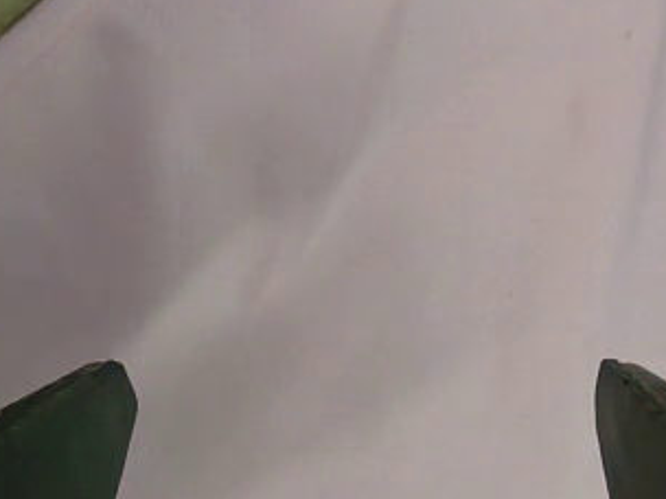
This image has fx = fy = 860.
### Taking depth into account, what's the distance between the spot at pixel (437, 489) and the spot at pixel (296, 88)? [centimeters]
Taking depth into account, the spot at pixel (437, 489) and the spot at pixel (296, 88) are 12.4 cm apart.

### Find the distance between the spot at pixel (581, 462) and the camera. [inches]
The spot at pixel (581, 462) lies at roughly 10.9 in from the camera.

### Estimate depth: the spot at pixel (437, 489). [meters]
In this image, the depth of the spot at pixel (437, 489) is roughly 0.248 m.

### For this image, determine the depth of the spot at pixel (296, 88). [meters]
Along the camera's viewing axis, the spot at pixel (296, 88) is 0.201 m out.

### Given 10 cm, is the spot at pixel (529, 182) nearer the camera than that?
No.

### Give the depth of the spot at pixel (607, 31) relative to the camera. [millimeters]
The z-distance from the camera to the spot at pixel (607, 31) is 242 mm.

